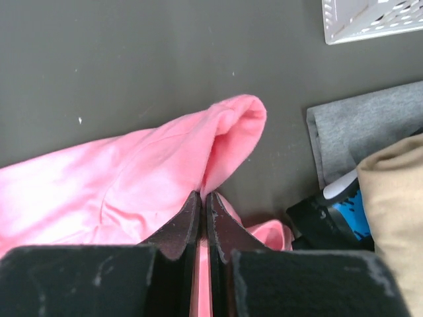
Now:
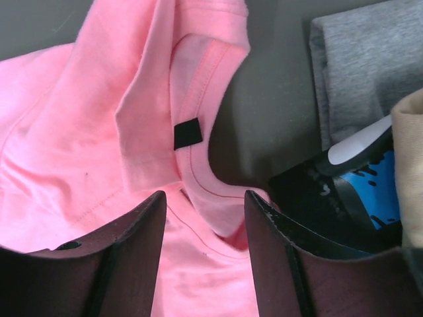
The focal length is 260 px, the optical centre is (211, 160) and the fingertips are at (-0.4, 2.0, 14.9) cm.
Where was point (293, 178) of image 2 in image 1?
[302, 208]
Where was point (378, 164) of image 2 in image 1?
[354, 197]
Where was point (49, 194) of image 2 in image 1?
[132, 224]
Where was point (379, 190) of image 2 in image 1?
[357, 214]
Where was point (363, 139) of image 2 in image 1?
[344, 182]
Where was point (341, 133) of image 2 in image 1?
[331, 177]
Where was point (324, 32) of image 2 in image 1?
[315, 118]
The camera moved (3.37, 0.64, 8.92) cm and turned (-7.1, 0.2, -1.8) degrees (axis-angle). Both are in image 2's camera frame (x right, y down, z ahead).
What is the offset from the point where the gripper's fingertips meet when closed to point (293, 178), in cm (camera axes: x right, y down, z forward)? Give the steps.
Same point in image 1: (302, 208)
Lens distortion: small
Without the rotation = (302, 208) rotated by (7.1, -0.2, 1.8) degrees = (299, 178)
Parallax in x = 299 - 293 = 6 px, too small to triangulate
Estimated depth: about 14.9 cm
Right of the camera = (x - centre x) * depth / focal length = (293 - 211) * 14.9 / 260 = 4.7 cm
Down from the camera = (y - centre y) * depth / focal length = (178 - 160) * 14.9 / 260 = 1.0 cm
From the fingertips = (right, down, depth) - fingertips = (4.7, 1.0, 14.9) - (-0.4, 2.0, 14.9) = (5.1, -1.0, 0.0) cm
Between the fingers? no
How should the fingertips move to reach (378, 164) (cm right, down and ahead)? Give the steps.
Same point in image 1: (354, 197)
Lens distortion: small
Without the rotation = (354, 197) rotated by (7.1, -0.2, 1.8) degrees = (351, 169)
Parallax in x = 351 - 378 = -27 px
Pixels from centre = 351 - 211 = 140 px
Depth = (focal length * move right - pixels from centre * move ahead) / parallax = (260 * 3.37 - 140 * 8.92) / (-27) = (876.2 - 1248.8) / (-27) = -372.6 / (-27) = 13.8 cm
Right of the camera: about 9.0 cm
Down from the camera: about 0.2 cm
From the fingertips = (right, down, depth) - fingertips = (9.0, 0.2, 13.8) - (-0.4, 2.0, 14.9) = (9.4, -1.8, -1.1) cm
Between the fingers? no
